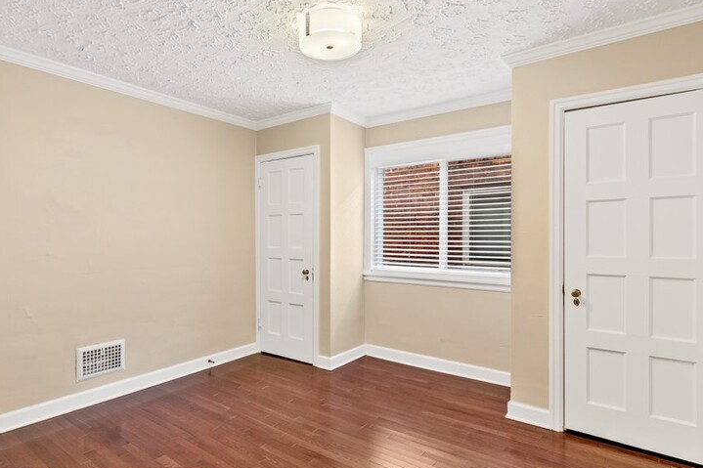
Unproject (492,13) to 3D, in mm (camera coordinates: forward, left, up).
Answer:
(2436, -806, 1280)

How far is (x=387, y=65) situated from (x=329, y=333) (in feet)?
8.24

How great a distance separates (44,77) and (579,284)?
4082 mm

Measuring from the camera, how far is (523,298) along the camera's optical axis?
2.99 metres

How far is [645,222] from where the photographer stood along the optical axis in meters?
2.60

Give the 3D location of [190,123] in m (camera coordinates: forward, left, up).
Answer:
(3.88, 1.61, 1.09)

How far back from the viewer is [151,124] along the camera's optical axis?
11.6ft

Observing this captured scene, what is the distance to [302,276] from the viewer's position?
166 inches

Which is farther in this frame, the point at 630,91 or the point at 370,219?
the point at 370,219

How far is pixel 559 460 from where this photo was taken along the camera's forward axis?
2.47 metres

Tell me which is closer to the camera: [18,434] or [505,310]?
[18,434]

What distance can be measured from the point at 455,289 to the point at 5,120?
12.8 ft

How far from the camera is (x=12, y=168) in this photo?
2659 millimetres

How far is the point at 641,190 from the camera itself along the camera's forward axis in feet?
8.57

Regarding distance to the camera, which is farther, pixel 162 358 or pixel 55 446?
pixel 162 358

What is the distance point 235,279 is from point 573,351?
3163 millimetres

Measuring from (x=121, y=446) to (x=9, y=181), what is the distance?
1.98 metres

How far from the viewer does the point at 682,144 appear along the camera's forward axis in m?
2.53

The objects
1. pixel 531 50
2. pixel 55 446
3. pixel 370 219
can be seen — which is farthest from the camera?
pixel 370 219

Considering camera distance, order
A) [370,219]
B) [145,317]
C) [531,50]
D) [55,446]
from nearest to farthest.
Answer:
[55,446]
[531,50]
[145,317]
[370,219]

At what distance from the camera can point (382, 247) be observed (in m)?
4.56

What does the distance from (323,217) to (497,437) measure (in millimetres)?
2425

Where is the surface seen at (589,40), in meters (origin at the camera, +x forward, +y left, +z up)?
(2.75, -1.52, 1.25)
